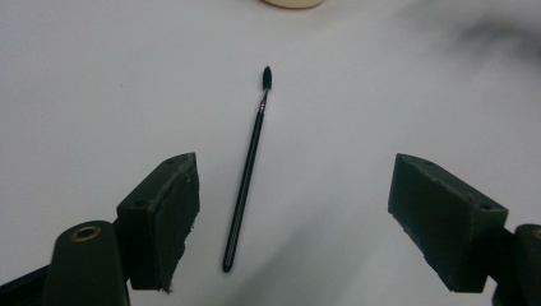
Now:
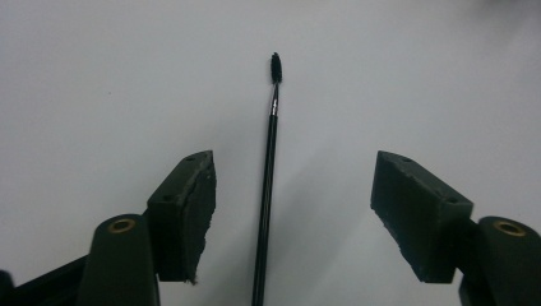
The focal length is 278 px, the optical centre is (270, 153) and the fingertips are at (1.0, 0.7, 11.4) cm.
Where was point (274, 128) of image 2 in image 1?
[260, 124]
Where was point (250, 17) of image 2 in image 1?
[250, 39]
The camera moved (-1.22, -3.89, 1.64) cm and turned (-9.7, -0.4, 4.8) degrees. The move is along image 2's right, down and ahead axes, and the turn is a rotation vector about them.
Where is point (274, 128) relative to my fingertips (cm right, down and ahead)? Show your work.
Same point in image 1: (260, 124)
Lens distortion: small
Without the rotation = (260, 124) rotated by (9.7, 0.4, -4.8) degrees = (257, 76)
Disparity in y = 76 − 128 = -52 px
Pixels from centre = 76 − 153 = -77 px
Depth = (focal length × move down − pixels from centre × move ahead) ÷ disparity = (278 × (-3.89) − (-77) × 1.64) ÷ (-52) = (-1081.42 − (-126.28)) ÷ (-52) = -955.14 ÷ (-52) = 18.4 cm
Right of the camera = (x − centre x) × depth ÷ focal length = (274 − 270) × 18.4 ÷ 278 = 0.3 cm
Down from the camera = (y − centre y) × depth ÷ focal length = (128 − 153) × 18.4 ÷ 278 = -1.7 cm
Offset = (right, down, depth) − fingertips = (0.3, -1.7, 18.4) − (1.0, 0.7, 11.4) = (-0.7, -2.4, 7.0) cm
Is that point where the fingertips would close? no
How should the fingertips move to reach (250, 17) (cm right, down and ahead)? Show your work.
Same point in image 1: (250, 39)
Lens distortion: small
Without the rotation = (250, 39) rotated by (9.7, 0.4, -4.8) degrees = (238, -18)
Disparity in y = -18 − 17 = -35 px
Pixels from centre = -18 − 153 = -171 px
Depth = (focal length × move down − pixels from centre × move ahead) ÷ disparity = (278 × (-3.89) − (-171) × 1.64) ÷ (-35) = (-1081.42 − (-280.44)) ÷ (-35) = -800.98 ÷ (-35) = 22.9 cm
Right of the camera = (x − centre x) × depth ÷ focal length = (250 − 270) × 22.9 ÷ 278 = -1.6 cm
Down from the camera = (y − centre y) × depth ÷ focal length = (17 − 153) × 22.9 ÷ 278 = -11.2 cm
Offset = (right, down, depth) − fingertips = (-1.6, -11.2, 22.9) − (1.0, 0.7, 11.4) = (-2.6, -11.9, 11.5) cm
Is that point where the fingertips would close? no
